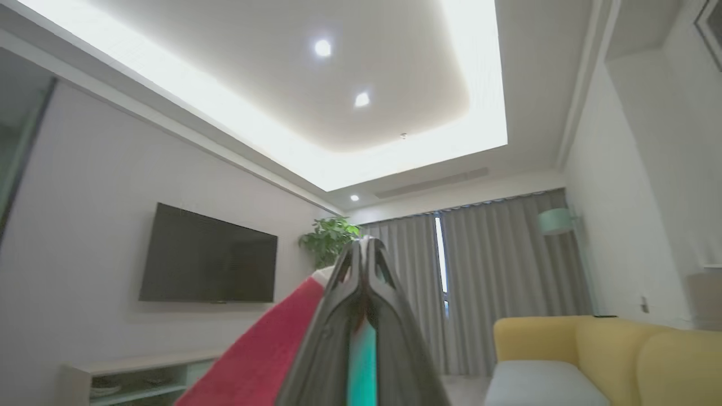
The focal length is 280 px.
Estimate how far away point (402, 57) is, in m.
1.952
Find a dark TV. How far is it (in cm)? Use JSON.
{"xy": [211, 257], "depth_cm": 231.7}
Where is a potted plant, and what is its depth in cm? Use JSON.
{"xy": [334, 233], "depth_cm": 338.2}
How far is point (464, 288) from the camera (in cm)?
338.6
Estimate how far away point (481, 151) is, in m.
2.910
